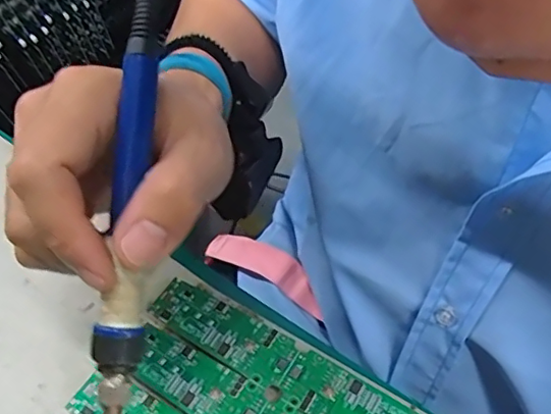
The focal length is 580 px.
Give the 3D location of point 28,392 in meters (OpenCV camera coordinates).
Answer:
(-0.117, 0.087, 0.261)

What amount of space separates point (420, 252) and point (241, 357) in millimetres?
139

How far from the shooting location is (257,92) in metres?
0.340

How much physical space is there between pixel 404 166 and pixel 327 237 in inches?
3.07

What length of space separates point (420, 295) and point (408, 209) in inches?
2.20

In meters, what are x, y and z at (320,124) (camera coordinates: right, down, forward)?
(0.026, -0.048, 0.346)

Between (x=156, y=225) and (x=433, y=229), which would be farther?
(x=433, y=229)

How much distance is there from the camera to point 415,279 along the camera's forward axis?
35.9 cm

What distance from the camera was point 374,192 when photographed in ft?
1.163

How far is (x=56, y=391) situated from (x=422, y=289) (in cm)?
21.9

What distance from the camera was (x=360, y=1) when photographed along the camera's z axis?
0.295 meters

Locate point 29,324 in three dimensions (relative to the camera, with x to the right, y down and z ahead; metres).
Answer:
(-0.126, 0.060, 0.285)

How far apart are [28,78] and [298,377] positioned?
49.8 centimetres

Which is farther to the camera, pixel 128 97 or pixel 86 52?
pixel 86 52

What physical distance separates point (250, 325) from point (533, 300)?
162 mm

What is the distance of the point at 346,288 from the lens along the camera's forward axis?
0.397 meters

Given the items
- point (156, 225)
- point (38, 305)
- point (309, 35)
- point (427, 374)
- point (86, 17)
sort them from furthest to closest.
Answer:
point (86, 17) > point (427, 374) > point (309, 35) > point (38, 305) > point (156, 225)

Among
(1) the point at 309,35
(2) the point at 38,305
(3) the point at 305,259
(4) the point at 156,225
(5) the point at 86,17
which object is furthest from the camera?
(5) the point at 86,17

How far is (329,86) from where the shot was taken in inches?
13.11

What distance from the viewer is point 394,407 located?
0.847 feet

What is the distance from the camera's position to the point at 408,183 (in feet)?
1.110

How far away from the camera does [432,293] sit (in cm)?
35.5

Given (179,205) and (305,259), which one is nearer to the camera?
(179,205)
